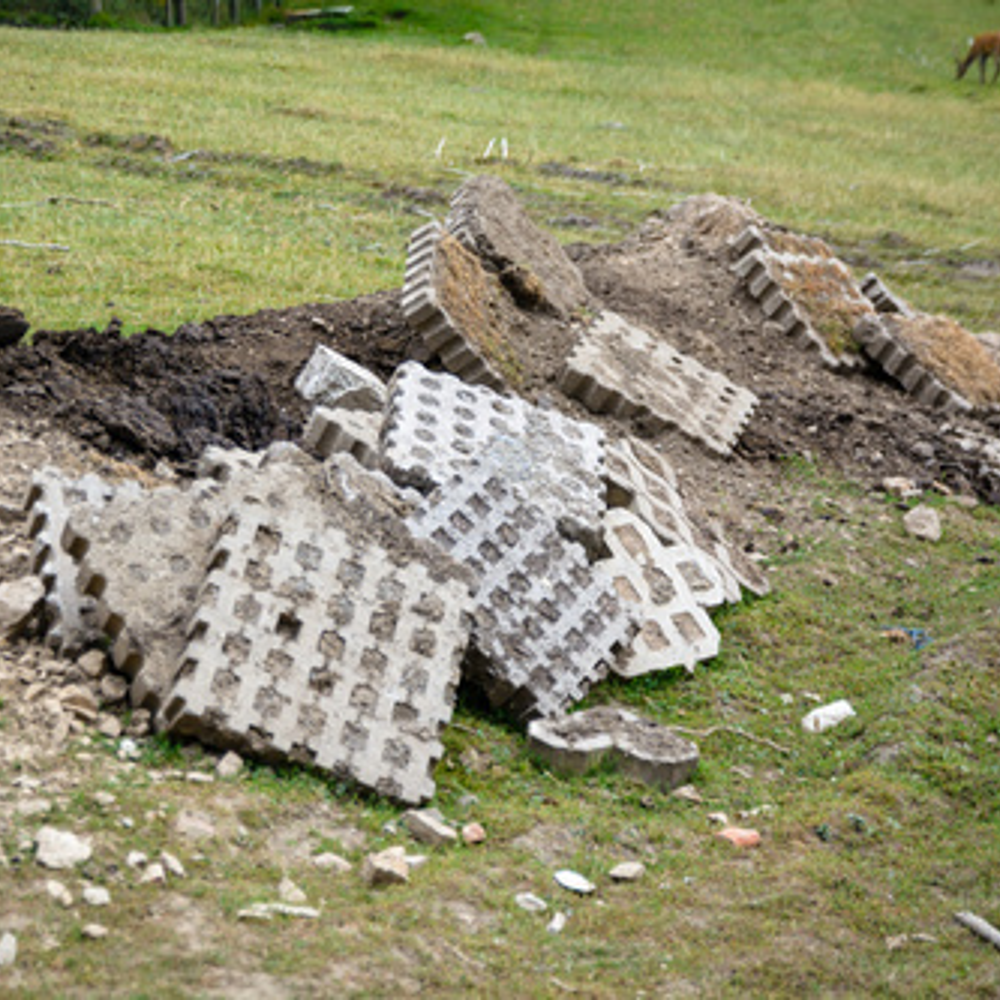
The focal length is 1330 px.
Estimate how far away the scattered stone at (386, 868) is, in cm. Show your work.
Endpoints: (363, 868), (409, 868)
Physical span ≈ 19.1 cm
Span in pixels = 409 - 363 = 46 px
Distance = focal length · physical span / span in pixels = 1330 · 19.1 / 46 = 552.2 cm
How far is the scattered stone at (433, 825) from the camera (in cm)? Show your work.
Endpoints: (409, 809), (448, 845)
Physical span ≈ 23.6 cm
Span in pixels = √((448 - 409)² + (845 - 809)²) = 53 px
Distance = focal length · physical span / span in pixels = 1330 · 23.6 / 53 = 592.2 cm
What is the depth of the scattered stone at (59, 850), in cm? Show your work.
Endpoints: (33, 848), (93, 848)
Physical span ≈ 22.9 cm
Span in pixels = 93 - 33 = 60 px
Distance = focal length · physical span / span in pixels = 1330 · 22.9 / 60 = 507.6 cm
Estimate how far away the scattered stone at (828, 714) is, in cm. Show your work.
Endpoints: (801, 729), (851, 704)
Physical span ≈ 32.3 cm
Span in pixels = √((851 - 801)² + (729 - 704)²) = 56 px
Distance = focal length · physical span / span in pixels = 1330 · 32.3 / 56 = 767.1 cm
